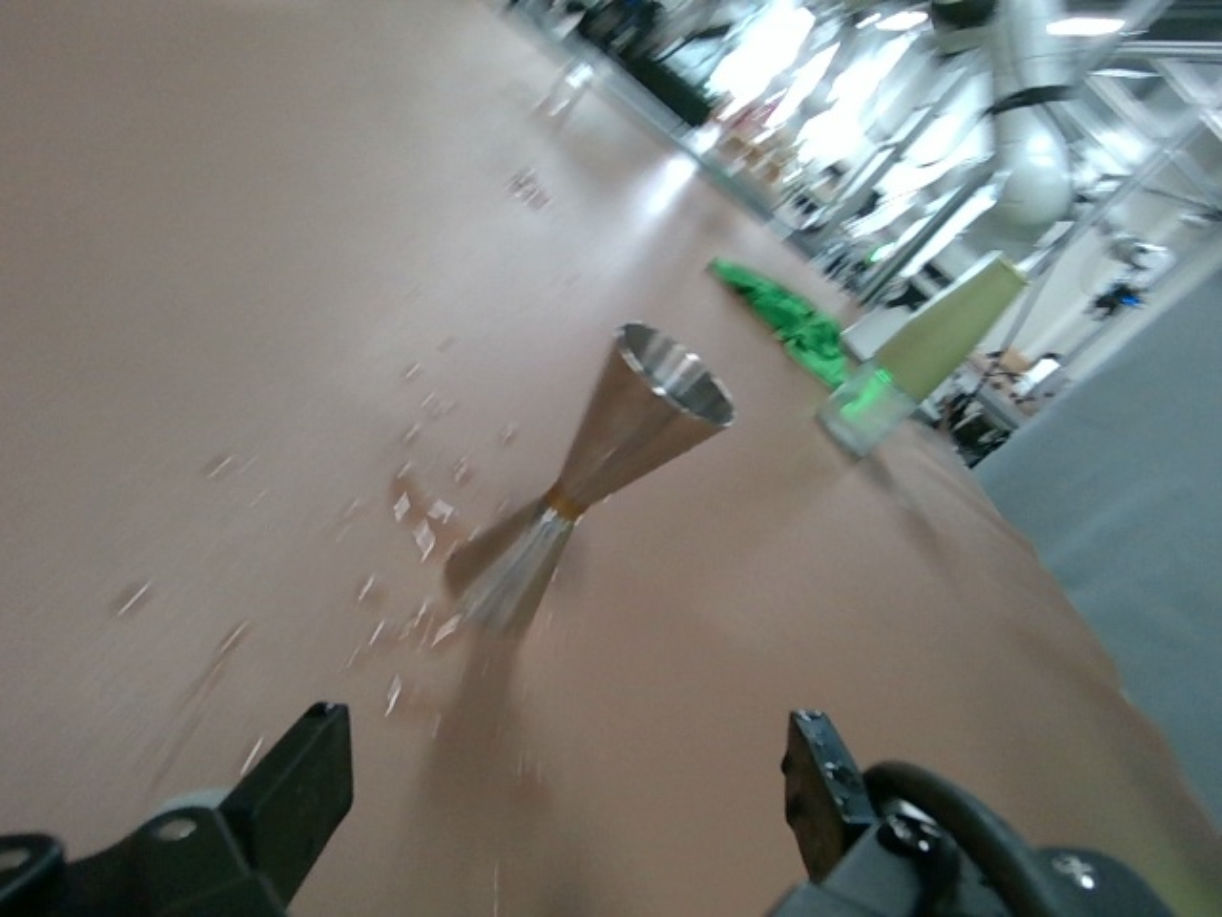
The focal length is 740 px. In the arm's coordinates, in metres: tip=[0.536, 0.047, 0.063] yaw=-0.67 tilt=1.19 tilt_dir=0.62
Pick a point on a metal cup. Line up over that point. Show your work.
Metal cup: pixel (608, 459)
Spot straight below the gripper: (430, 887)
Error right in the picture ≈ -0.007 m (measured in the arm's xy plane; from this camera angle, the point appears right of the landing spot)
Error up in the picture ≈ 0.083 m
Picture right, in the arm's axes = (cos(yaw), sin(yaw)) = (cos(-0.67), sin(-0.67)) = (0.784, -0.621)
Picture up, in the arm's axes = (-sin(yaw), cos(yaw)) = (0.621, 0.784)
Move = error right × picture right + error up × picture up = -0.007 × (0.784, -0.621) + 0.083 × (0.621, 0.784) = (0.046, 0.069) m
Goal = tip + move = (0.536, 0.047) + (0.046, 0.069) = (0.582, 0.116) m
Distance to move = √(0.046² + 0.069²) = 0.083 m
Lined up before the move (within 0.02 m)? 0.083 ≥ 0.02, so no
